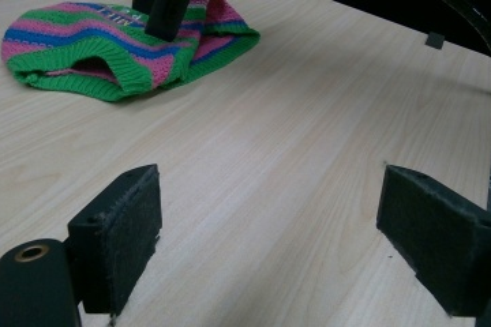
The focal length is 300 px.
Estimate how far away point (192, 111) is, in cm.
23.7
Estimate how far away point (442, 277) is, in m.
0.070
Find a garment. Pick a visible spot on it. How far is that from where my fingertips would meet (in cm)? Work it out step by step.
Where the fingertips would meet: pixel (271, 180), depth ≈ 11.2 cm
Garment: pixel (124, 47), depth ≈ 23.7 cm
Ahead = object depth - fingertip depth = 23.7 - 11.2 = 12.5 cm
Right of the fingertips ≈ -10.6 cm
Down from the fingertips ≈ -10.0 cm
Distance = √(ahead² + right² + down²) = √(12.5² + (-10.6)² + (-10.0)²) = 19.2 cm
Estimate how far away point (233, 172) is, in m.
0.200
